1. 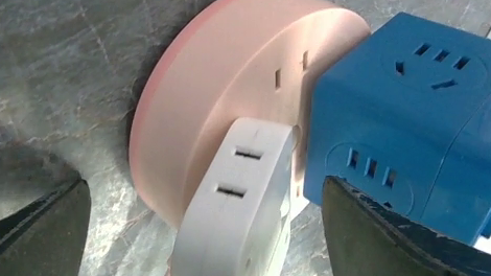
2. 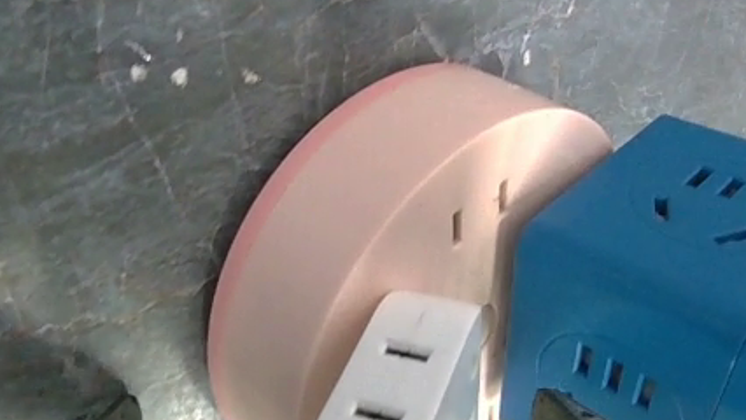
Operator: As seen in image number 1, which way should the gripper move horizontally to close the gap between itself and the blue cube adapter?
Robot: right
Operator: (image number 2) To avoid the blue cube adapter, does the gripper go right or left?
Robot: left
